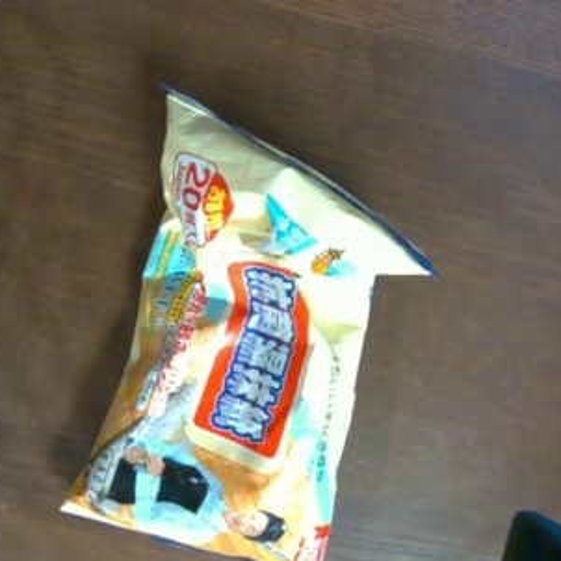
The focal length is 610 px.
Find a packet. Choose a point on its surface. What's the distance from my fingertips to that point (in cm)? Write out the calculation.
Where the fingertips would meet: pixel (205, 546), depth ≈ 9.5 cm
Packet: pixel (207, 474), depth ≈ 27.6 cm
Ahead = object depth − fingertip depth = 27.6 − 9.5 = 18.1 cm
Right of the fingertips ≈ -0.1 cm
Down from the fingertips ≈ 3.1 cm
Straight-line distance = √(ahead² + right² + down²) = √(18.1² + (-0.1)² + 3.1²) = 18.4 cm
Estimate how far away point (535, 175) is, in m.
0.297
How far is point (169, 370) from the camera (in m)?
0.276
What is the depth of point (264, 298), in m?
0.268
